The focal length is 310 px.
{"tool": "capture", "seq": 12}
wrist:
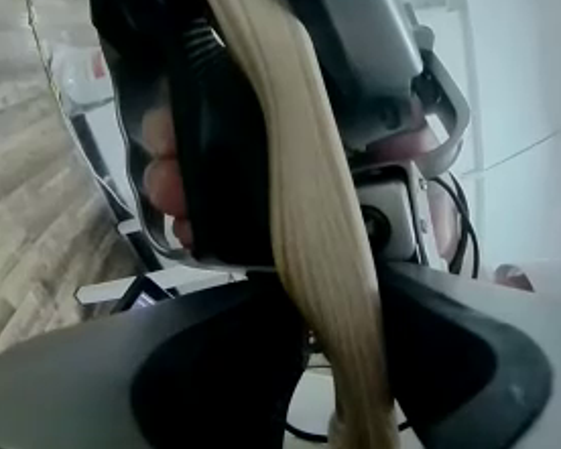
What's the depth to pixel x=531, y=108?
Seen from the camera, pixel x=531, y=108 lies at a depth of 1.52 m.
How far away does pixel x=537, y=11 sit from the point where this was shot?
The scene depth at pixel x=537, y=11 is 1.15 m.
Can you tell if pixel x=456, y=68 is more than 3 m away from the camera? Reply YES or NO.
NO
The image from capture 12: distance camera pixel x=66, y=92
The range from the camera to pixel x=66, y=92 is 1.43 m.
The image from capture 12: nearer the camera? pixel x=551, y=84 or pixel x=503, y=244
Comparing pixel x=551, y=84 with pixel x=503, y=244, the nearer to the camera is pixel x=551, y=84.
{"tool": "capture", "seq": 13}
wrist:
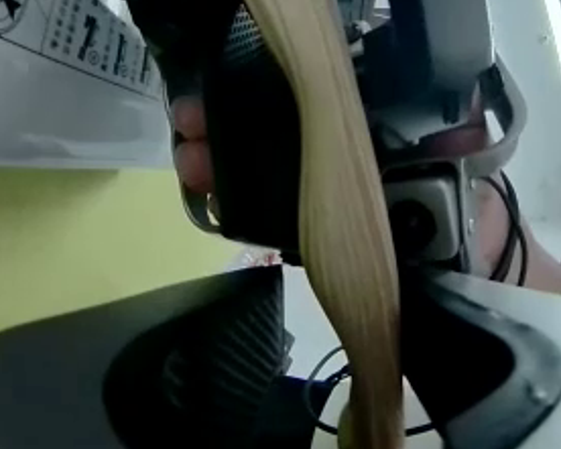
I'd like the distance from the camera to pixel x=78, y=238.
Pixel x=78, y=238 lies at roughly 0.21 m from the camera.
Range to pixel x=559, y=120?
Pixel x=559, y=120 appears at a camera distance of 2.09 m.
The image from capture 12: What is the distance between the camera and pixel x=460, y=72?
Pixel x=460, y=72 lies at roughly 1.40 m from the camera.
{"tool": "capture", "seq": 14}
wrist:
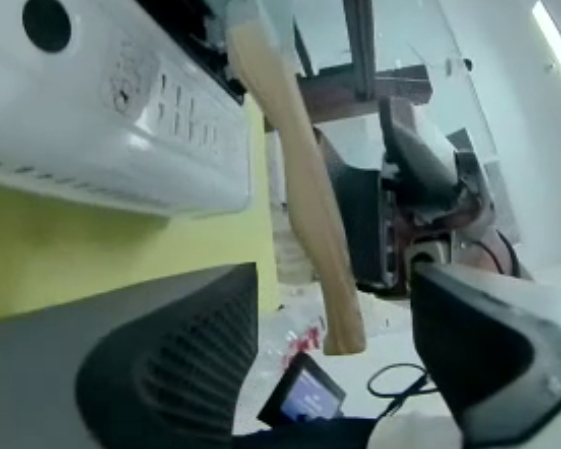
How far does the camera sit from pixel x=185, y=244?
The z-distance from the camera to pixel x=185, y=244 is 0.34 m.
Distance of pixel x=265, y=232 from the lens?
Judging by eye, pixel x=265, y=232 is 0.53 m from the camera.
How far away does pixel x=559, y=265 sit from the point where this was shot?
The camera's distance to pixel x=559, y=265 comes out to 2.37 m.
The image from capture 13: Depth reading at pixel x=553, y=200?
Looking through the camera, pixel x=553, y=200 is about 2.51 m away.
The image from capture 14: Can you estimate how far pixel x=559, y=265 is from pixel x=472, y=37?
The vector from pixel x=472, y=37 to pixel x=559, y=265 has a length of 2.75 m.
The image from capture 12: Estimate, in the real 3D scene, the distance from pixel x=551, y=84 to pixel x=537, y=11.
The direct distance between pixel x=551, y=84 and pixel x=537, y=11 works out to 0.54 m.
